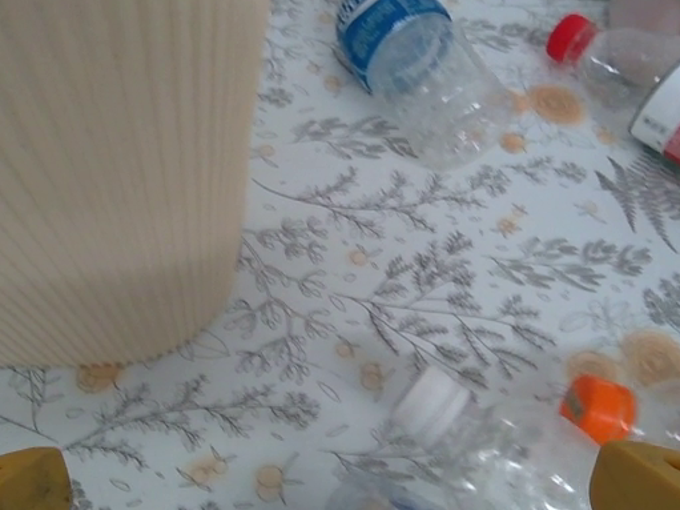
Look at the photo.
Is the spot at (542, 489) less than 90 millimeters out from the lens? Reply YES or NO. NO
What's the camera's distance to the spot at (351, 63)? A rough figure will do. approx. 338 millimeters
Depth estimate for the spot at (23, 310), please. A rough figure will do. approx. 170 millimeters
Please determine whether the spot at (524, 181) is closer to the camera than the spot at (383, 357). Reply YES or NO. NO
If I'm looking through this camera, how far away is the spot at (329, 21)? A rough figure will do. approx. 392 millimeters
How far apart are the spot at (542, 489) and the spot at (300, 229) in real space, point to point? A rough figure will do. approx. 173 millimeters
Determine whether the spot at (300, 229) is positioned at a distance of less than 720 millimeters from the camera. Reply YES or NO. YES
